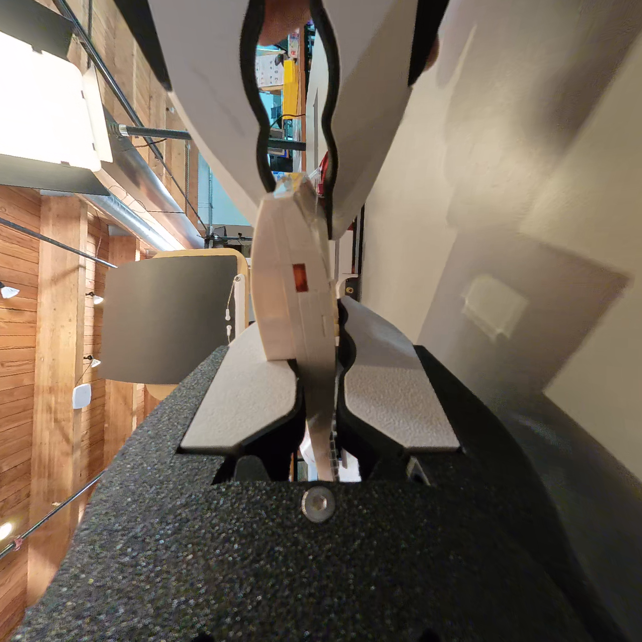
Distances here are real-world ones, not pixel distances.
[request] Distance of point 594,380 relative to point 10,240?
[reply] 4067 millimeters
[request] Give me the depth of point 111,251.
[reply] 4155 millimeters
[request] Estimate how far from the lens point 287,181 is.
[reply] 82 millimeters
